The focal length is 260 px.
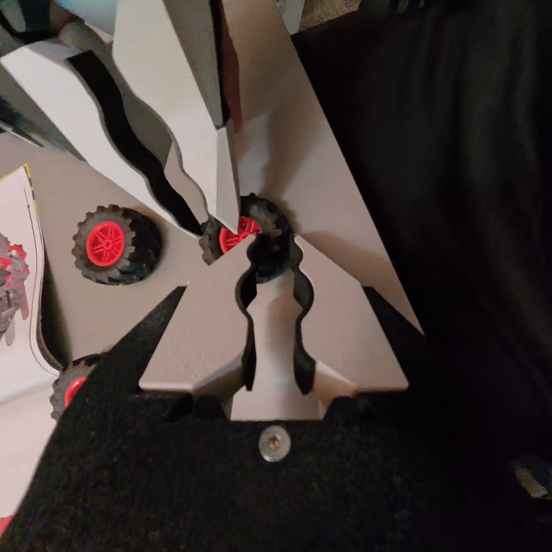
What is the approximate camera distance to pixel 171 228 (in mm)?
190

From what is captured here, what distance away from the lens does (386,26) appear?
183 millimetres

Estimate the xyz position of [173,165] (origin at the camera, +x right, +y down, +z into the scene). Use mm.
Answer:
(-76, -83, 191)

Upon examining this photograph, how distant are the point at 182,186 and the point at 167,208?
6.3cm

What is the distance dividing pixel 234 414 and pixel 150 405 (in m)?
0.12

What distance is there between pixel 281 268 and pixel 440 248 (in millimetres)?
93

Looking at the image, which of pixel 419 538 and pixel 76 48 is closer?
pixel 419 538

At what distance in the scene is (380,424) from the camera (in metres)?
0.06

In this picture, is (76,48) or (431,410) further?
(76,48)

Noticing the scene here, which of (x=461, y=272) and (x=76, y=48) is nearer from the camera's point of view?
(x=76, y=48)

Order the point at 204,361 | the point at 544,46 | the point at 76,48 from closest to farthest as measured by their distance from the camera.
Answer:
the point at 204,361, the point at 76,48, the point at 544,46

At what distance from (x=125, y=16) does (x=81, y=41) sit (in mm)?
41

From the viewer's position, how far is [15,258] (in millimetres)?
224

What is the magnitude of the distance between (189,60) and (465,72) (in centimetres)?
16.8

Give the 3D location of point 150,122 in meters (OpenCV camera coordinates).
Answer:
(-0.066, -0.081, 0.134)

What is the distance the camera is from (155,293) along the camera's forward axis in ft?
0.63

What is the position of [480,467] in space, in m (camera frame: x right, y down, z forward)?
(0.040, 0.037, 0.052)

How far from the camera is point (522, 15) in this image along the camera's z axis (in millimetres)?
137

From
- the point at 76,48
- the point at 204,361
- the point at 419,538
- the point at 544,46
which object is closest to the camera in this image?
the point at 419,538

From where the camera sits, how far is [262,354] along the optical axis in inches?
6.67

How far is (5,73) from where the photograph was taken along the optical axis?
92mm

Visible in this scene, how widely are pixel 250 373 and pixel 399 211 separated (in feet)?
0.46

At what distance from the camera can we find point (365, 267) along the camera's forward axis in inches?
6.17
